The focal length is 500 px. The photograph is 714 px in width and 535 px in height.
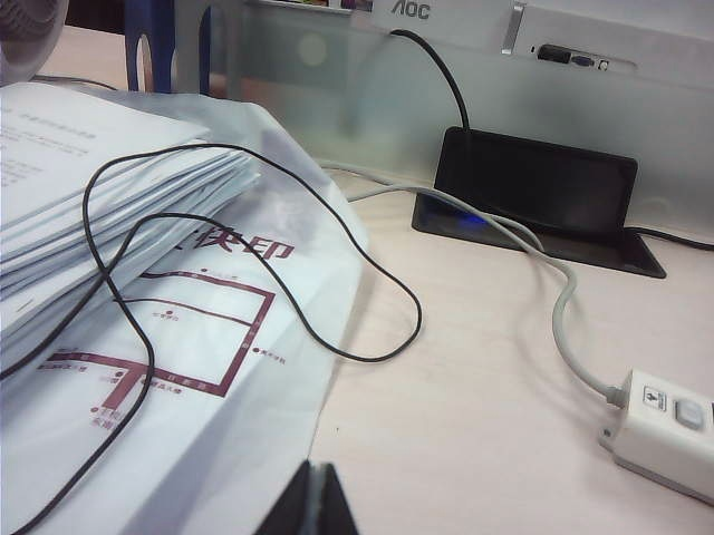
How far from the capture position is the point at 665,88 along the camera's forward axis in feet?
1.825

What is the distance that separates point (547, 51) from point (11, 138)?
0.633 metres

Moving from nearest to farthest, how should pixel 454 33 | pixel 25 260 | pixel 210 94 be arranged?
pixel 25 260 < pixel 210 94 < pixel 454 33

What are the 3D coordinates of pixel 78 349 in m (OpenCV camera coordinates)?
(-0.155, 0.043, 0.274)

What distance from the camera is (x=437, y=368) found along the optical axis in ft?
1.140

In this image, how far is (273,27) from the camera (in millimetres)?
592

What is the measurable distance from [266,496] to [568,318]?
0.290 meters

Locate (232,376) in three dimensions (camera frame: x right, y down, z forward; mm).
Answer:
(-74, 60, 282)

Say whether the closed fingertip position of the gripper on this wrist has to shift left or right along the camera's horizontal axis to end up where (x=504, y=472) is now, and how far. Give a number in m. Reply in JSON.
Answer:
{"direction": "right", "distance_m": 0.086}

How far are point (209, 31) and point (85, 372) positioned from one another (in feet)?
1.325

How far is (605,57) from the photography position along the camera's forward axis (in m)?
0.683

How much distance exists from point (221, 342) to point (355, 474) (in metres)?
0.108

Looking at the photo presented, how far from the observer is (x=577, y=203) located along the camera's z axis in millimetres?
588

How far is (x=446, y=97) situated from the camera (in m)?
0.598

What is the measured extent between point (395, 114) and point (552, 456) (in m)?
0.447

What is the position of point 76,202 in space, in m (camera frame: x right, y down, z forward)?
(-0.176, -0.040, 0.310)

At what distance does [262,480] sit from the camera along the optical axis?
251mm

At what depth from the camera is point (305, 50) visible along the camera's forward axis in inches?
23.63

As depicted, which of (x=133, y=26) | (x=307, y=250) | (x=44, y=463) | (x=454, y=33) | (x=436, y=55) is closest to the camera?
(x=44, y=463)

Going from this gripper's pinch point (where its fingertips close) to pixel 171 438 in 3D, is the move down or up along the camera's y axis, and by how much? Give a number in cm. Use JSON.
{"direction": "down", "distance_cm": 4.3}

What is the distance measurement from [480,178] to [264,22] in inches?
12.17

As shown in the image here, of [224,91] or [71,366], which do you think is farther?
[224,91]

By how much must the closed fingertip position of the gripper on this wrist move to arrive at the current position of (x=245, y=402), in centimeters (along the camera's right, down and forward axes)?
(-5.6, 3.5, 18.0)

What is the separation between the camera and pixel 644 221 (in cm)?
63.2

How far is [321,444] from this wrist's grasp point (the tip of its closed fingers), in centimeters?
19.5

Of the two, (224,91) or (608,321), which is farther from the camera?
(224,91)

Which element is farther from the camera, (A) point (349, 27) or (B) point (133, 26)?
(A) point (349, 27)
